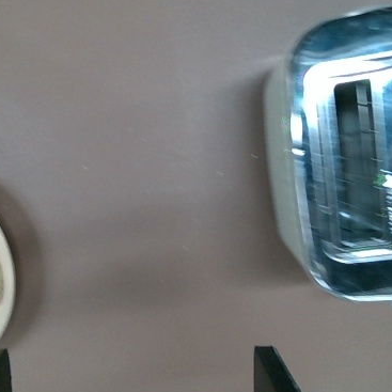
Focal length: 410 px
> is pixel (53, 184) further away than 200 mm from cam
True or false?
true
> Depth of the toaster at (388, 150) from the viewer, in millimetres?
361
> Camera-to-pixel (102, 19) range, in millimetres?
523
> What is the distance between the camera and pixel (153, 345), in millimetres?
564
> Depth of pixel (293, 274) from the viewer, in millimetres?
549
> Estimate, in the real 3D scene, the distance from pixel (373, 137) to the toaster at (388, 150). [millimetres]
16
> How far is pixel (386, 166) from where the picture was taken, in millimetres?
363
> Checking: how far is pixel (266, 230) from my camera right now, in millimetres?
544
